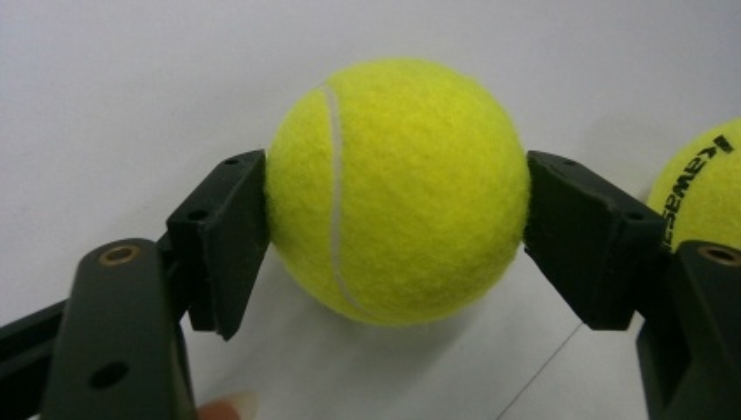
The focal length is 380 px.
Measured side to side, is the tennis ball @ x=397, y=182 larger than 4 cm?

Yes.

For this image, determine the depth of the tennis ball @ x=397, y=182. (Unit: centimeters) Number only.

7.8

